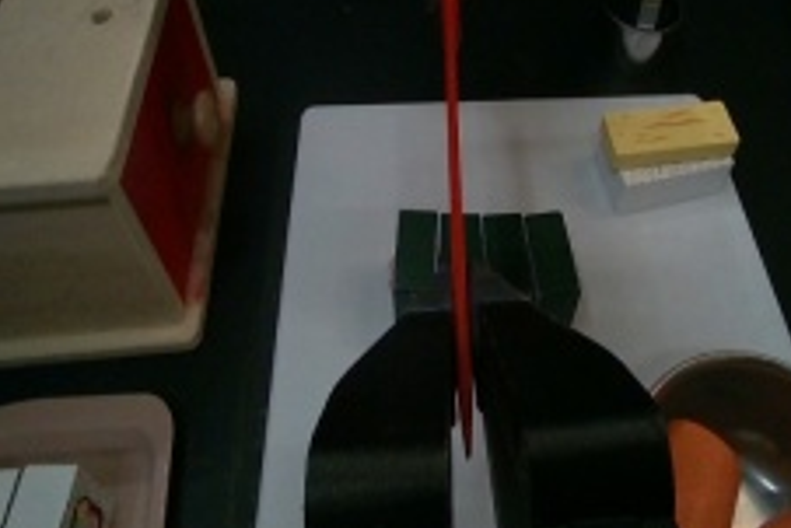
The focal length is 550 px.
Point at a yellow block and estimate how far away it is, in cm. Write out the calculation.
Pixel: (705, 131)
Edges: (603, 142), (732, 128)
Size in pixels = sqrt((732 - 603)^2 + (142 - 128)^2) = 130 px
Actual size: about 7.7 cm
Distance from the camera = focal length * actual size / size in pixels = 550 * 7.7 / 130 = 32.6 cm
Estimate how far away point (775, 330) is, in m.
0.294
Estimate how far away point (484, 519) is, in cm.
25.0
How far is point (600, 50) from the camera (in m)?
0.407
